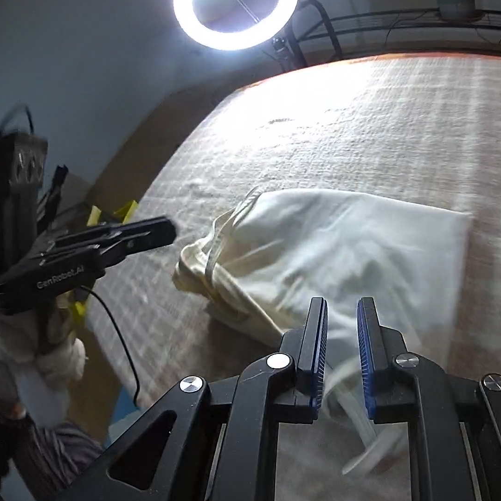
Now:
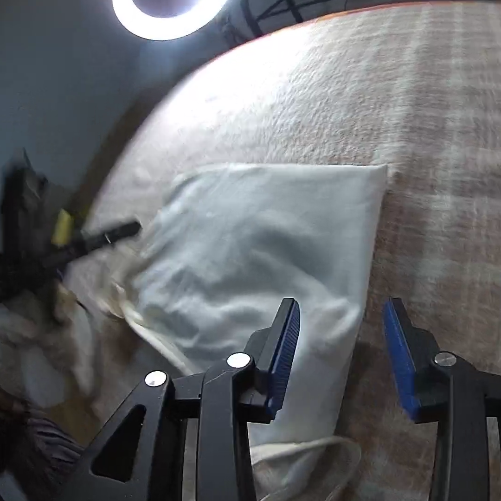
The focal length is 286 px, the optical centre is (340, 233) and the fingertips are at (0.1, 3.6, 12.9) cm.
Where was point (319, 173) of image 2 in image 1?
[417, 212]
